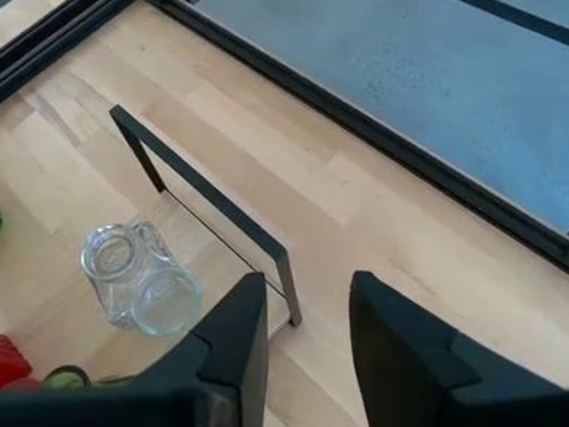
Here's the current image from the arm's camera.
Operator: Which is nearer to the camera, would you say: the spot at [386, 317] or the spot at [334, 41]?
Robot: The spot at [386, 317].
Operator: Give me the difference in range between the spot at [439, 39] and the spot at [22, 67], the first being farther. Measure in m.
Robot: Around 1.080m deeper.
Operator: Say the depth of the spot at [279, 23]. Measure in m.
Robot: Roughly 1.880m.
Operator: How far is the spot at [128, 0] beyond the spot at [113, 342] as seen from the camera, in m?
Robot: 0.302m farther.
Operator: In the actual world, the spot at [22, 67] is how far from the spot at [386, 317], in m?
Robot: I'd say 0.748m.
